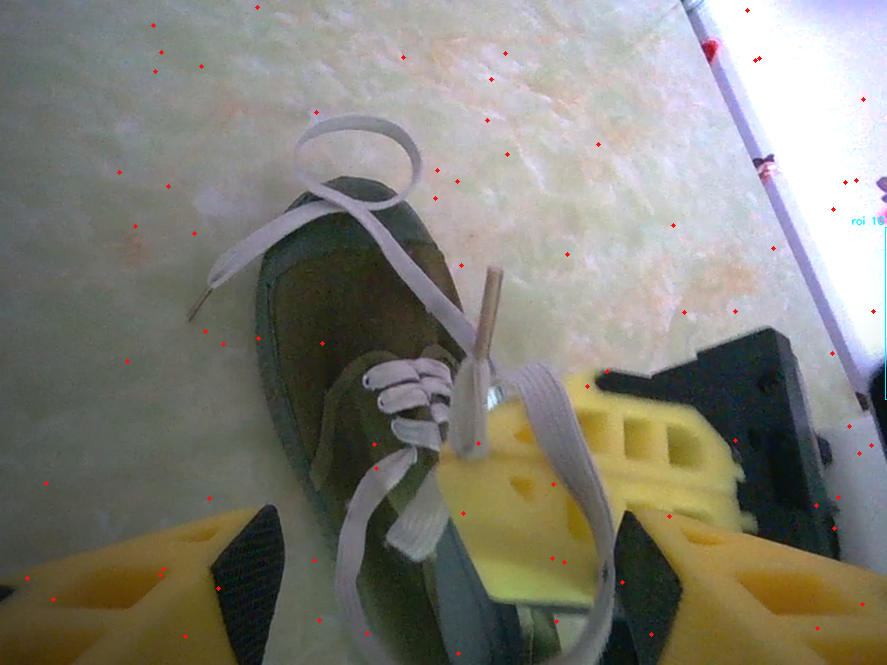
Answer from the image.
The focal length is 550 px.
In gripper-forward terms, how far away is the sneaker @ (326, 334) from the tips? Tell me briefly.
Approximately 12.5 cm.

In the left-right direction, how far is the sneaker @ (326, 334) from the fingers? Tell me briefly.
Estimate: 5.2 cm to the left.

